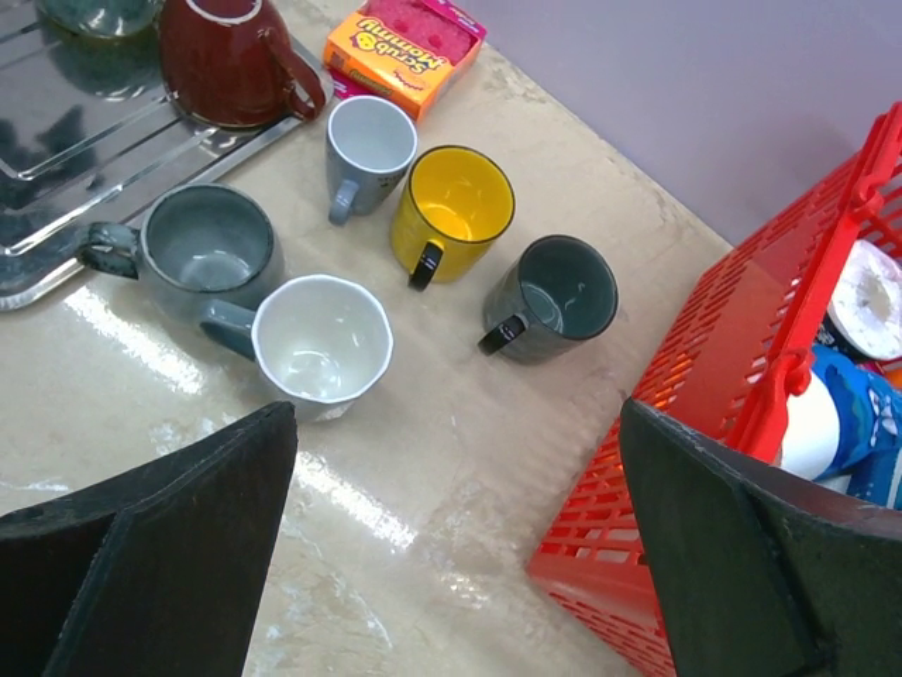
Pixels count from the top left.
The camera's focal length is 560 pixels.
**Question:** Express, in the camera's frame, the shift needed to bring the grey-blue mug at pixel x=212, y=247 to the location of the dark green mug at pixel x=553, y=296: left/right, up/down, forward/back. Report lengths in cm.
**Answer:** right 28; down 3; forward 9

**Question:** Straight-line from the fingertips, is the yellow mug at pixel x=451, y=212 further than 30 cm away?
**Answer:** yep

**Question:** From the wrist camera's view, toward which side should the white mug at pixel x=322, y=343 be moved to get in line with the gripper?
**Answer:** right

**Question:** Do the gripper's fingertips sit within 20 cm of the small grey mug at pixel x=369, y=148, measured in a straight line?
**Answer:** nope

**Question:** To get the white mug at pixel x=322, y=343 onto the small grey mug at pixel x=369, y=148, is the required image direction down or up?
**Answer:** up

